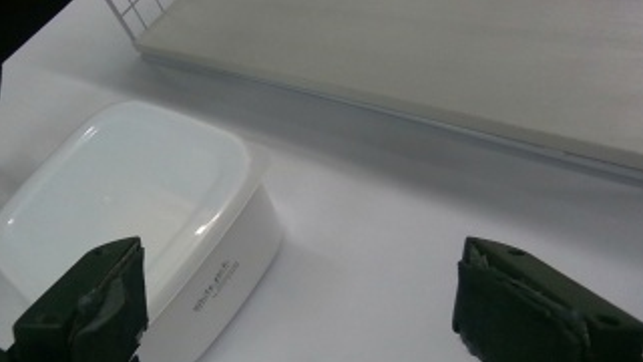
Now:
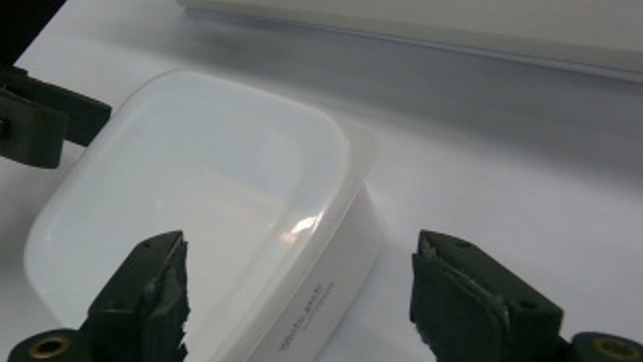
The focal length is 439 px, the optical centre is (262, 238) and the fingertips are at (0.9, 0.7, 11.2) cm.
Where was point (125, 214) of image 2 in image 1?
[75, 209]
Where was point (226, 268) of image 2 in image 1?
[149, 248]
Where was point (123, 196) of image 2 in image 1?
[75, 195]
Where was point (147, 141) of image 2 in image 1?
[98, 154]
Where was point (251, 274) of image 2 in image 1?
[168, 250]
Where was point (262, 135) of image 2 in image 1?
[186, 153]
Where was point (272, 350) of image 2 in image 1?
[186, 309]
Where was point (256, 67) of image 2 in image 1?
[195, 105]
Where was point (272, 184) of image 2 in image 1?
[189, 189]
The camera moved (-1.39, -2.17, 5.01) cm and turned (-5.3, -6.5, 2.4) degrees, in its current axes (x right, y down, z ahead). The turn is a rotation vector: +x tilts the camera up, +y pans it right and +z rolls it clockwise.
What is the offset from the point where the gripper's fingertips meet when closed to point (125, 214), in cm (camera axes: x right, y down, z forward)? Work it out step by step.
In image 1: (75, 209)
Lens distortion: small
With the camera's turn undone = (75, 209) rotated by (5.3, 6.5, -2.4) degrees = (128, 176)
Parallax in y = 176 - 214 = -38 px
Pixels from centre = 176 - 238 = -62 px
Depth = (focal length · move down - pixels from centre · move ahead) / parallax = (439 · (-2.17) - (-62) · 5.01) / (-38) = (-952.63 - (-310.62)) / (-38) = -642.01 / (-38) = 16.9 cm
Right of the camera = (x - centre x) · depth / focal length = (125 - 262) · 16.9 / 439 = -5.3 cm
Down from the camera = (y - centre y) · depth / focal length = (214 - 238) · 16.9 / 439 = -0.9 cm
From the fingertips = (right, down, depth) - fingertips = (-5.3, -0.9, 16.9) - (0.9, 0.7, 11.2) = (-6.2, -1.6, 5.7) cm
Between the fingers? no
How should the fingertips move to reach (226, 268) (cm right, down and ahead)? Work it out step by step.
In image 1: (149, 248)
Lens distortion: small
With the camera's turn undone = (149, 248) rotated by (5.3, 6.5, -2.4) degrees = (200, 211)
Parallax in y = 211 - 268 = -57 px
Pixels from centre = 211 - 238 = -27 px
Depth = (focal length · move down - pixels from centre · move ahead) / parallax = (439 · (-2.17) - (-27) · 5.01) / (-57) = (-952.63 - (-135.27)) / (-57) = -817.36 / (-57) = 14.3 cm
Right of the camera = (x - centre x) · depth / focal length = (226 - 262) · 14.3 / 439 = -1.2 cm
Down from the camera = (y - centre y) · depth / focal length = (268 - 238) · 14.3 / 439 = 1.0 cm
From the fingertips = (right, down, depth) - fingertips = (-1.2, 1.0, 14.3) - (0.9, 0.7, 11.2) = (-2.1, 0.3, 3.1) cm
Between the fingers? no
